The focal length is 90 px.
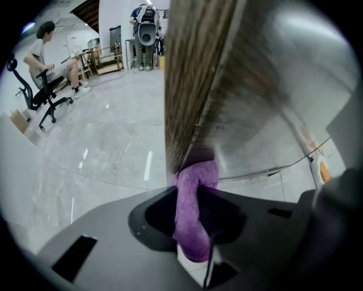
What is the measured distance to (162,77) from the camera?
1159mm

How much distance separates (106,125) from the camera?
1.593 ft

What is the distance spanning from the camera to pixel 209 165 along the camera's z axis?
10.5cm

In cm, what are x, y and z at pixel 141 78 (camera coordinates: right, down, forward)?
(-65.4, -105.3, 108.3)

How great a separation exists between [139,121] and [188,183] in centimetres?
58.1

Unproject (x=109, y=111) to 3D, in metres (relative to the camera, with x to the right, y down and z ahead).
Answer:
(-0.621, -0.283, 0.566)

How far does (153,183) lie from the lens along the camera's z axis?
356 mm

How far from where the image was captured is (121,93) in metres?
0.760

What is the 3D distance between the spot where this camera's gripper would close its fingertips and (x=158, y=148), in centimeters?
37.1

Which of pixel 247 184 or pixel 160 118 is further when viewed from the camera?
pixel 160 118

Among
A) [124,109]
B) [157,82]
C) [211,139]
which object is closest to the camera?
[211,139]

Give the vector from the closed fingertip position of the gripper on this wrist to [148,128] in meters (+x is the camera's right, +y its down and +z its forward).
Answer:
(-0.229, -0.162, 0.413)

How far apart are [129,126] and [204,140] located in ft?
1.878

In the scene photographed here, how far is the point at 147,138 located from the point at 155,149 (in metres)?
0.090

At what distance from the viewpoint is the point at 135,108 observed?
2.034 ft

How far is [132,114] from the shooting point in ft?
1.897

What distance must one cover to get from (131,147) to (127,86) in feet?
3.251

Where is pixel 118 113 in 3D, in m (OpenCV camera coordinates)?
(-0.507, -0.252, 0.566)

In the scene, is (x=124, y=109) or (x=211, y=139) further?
(x=124, y=109)

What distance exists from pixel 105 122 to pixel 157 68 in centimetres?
198.6

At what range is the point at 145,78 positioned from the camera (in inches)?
43.08

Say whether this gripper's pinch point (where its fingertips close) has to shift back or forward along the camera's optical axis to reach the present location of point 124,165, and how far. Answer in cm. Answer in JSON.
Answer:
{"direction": "forward", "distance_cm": 26.0}

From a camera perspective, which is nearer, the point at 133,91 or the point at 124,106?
the point at 124,106

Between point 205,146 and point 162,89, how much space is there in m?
1.084

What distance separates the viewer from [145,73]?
1.275 meters

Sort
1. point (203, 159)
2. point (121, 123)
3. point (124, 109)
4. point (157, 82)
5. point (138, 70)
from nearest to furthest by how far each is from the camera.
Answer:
point (203, 159) < point (121, 123) < point (124, 109) < point (157, 82) < point (138, 70)

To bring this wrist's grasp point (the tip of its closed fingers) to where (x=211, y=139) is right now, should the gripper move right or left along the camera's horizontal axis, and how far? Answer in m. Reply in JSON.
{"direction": "right", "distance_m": 0.021}
